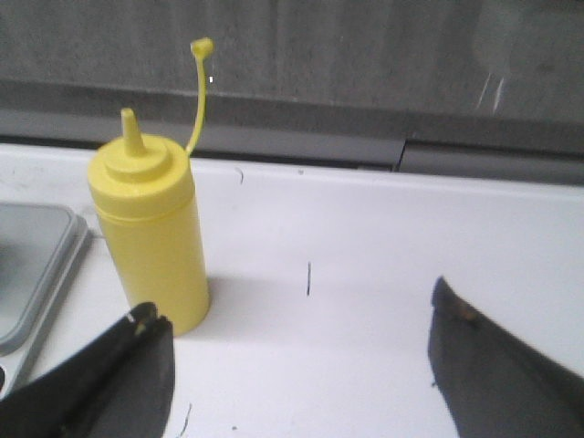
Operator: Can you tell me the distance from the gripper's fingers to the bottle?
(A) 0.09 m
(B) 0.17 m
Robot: (B)
